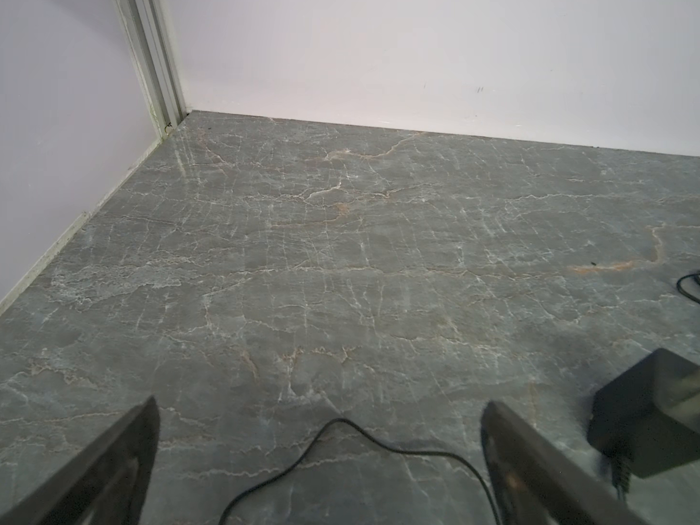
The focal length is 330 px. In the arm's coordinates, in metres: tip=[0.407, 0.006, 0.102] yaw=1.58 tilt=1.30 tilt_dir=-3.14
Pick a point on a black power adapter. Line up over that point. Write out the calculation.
Black power adapter: pixel (662, 411)
Spot straight below the gripper: (306, 504)
Offset right in the image: about 0.149 m
Offset up in the image: about 0.019 m
Image right, in the arm's axes = (cos(yaw), sin(yaw)) = (cos(1.58), sin(1.58)) = (-0.009, 1.000)
Image up, in the arm's axes = (-sin(yaw), cos(yaw)) = (-1.000, -0.009)
Move = offset right * image right + offset up * image up = 0.149 * (-0.009, 1.000) + 0.019 * (-1.000, -0.009) = (-0.020, 0.149) m
New position = tip + move = (0.407, 0.006) + (-0.020, 0.149) = (0.387, 0.155) m
Distance to move = sqrt((-0.020)^2 + 0.149^2) = 0.150 m
Lined up before the move (within 0.02 m)? 0.150 >= 0.02, so no
